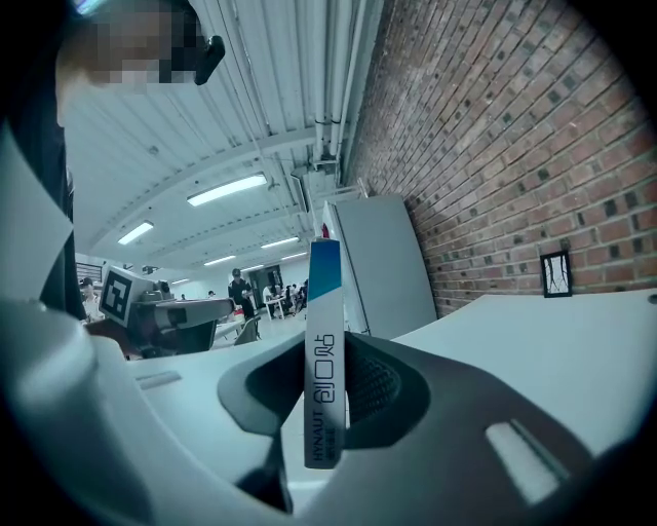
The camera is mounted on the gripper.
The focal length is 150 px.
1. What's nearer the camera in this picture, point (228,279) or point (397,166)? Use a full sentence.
Looking at point (228,279) and point (397,166), what sits nearer the lens is point (397,166).
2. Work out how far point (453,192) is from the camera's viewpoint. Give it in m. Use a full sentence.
Point (453,192) sits 0.642 m from the camera.
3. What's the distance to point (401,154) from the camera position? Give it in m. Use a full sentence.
In camera coordinates, point (401,154) has a depth of 0.922 m.
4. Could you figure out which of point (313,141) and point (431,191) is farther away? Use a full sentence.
Of point (313,141) and point (431,191), the more distant from the viewpoint is point (313,141).
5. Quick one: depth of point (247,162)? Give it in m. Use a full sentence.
In this image, the depth of point (247,162) is roughly 1.864 m.
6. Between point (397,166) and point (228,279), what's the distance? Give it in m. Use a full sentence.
Measured point to point, point (397,166) and point (228,279) are 4.828 m apart.
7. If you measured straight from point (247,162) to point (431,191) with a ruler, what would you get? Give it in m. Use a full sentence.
The real-world distance between point (247,162) and point (431,191) is approximately 2.290 m.
